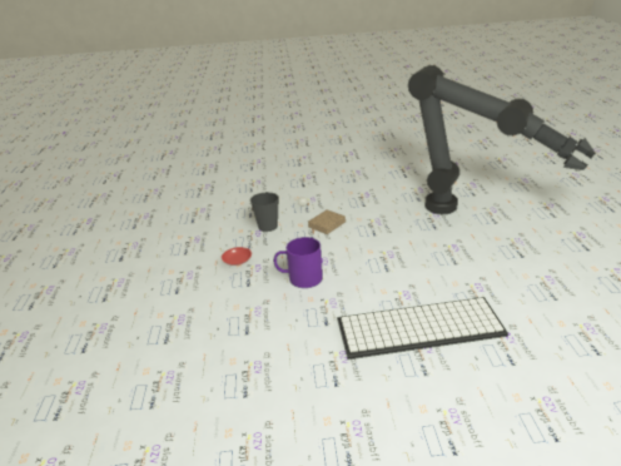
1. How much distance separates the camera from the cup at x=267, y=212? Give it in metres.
1.51m
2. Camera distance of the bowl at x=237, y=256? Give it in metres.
1.44m
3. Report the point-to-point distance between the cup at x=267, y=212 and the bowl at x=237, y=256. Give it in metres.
0.16m
